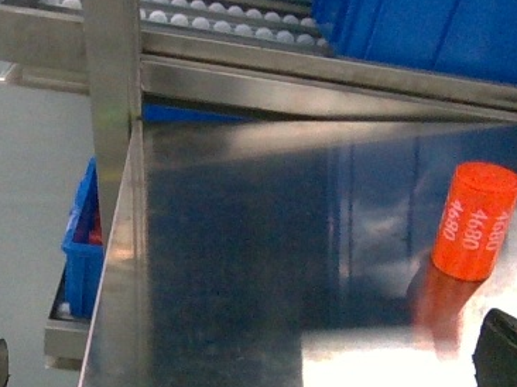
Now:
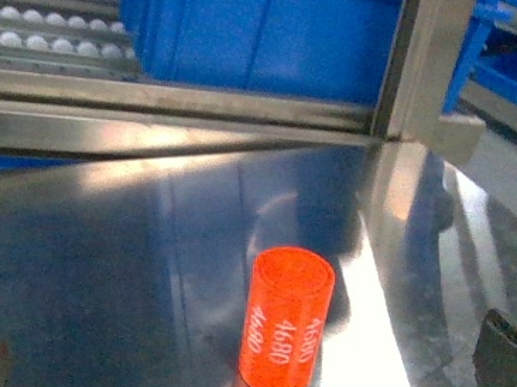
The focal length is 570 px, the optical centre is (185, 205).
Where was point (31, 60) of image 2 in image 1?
[244, 41]
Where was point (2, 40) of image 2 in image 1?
[215, 27]
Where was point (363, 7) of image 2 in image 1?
out of view
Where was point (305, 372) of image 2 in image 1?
[489, 260]
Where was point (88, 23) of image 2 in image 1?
[281, 17]
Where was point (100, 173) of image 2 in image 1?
[301, 129]
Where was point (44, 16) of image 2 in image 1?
[245, 11]
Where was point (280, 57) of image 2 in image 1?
[466, 42]
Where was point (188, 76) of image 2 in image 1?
[379, 58]
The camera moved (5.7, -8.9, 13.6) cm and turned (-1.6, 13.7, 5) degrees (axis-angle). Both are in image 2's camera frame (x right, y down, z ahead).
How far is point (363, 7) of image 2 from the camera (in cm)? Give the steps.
Match in image 1: out of view, so can't triangulate
Depth by eye ~ 70.3 cm
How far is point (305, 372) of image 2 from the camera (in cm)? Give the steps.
Match in image 1: (489, 260)
Lens distortion: small
With the camera's turn undone = (489, 260) rotated by (1.6, -13.7, -5) degrees = (333, 221)
Disparity in y = 221 - 372 = -151 px
Pixels from centre = 221 - 205 = 16 px
Depth = (focal length * move down - pixels from centre * move ahead) / disparity = (570 * (-8.9) - 16 * 13.6) / (-151) = (-5073 - 217.6) / (-151) = -5290.6 / (-151) = 35.0 cm
